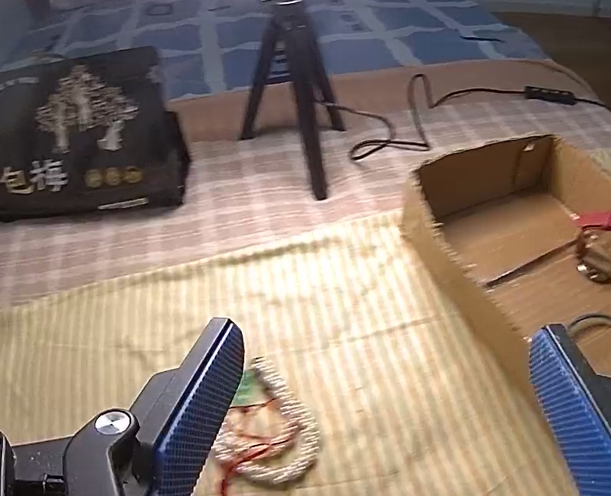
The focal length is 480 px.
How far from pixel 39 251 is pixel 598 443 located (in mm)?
443

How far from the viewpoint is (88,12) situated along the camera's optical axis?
889 mm

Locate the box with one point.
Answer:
[457,249]

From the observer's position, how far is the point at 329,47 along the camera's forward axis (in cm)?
68.9

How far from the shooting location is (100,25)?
826mm

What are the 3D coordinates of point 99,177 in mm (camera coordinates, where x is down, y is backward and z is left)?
(-58, -395, 185)

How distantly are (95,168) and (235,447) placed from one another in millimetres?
262

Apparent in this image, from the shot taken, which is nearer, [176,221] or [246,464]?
[246,464]

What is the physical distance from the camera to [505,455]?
25.8 cm

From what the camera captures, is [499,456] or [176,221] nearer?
[499,456]

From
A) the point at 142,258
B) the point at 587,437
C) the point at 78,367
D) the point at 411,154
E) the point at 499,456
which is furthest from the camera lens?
the point at 411,154

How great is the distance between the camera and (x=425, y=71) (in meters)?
0.596

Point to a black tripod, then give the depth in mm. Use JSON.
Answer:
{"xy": [302, 77], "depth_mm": 394}

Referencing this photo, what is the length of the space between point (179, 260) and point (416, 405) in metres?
0.218

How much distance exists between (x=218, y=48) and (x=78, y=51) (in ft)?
0.929

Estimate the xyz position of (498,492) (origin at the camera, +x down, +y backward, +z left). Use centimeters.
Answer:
(15.0, -24.3, -10.9)

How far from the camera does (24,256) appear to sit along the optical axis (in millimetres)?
389

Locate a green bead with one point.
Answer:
(246, 389)

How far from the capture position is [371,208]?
417 mm

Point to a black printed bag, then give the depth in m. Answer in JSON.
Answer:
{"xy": [67, 133], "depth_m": 0.375}

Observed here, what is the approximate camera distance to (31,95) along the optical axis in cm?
35.6
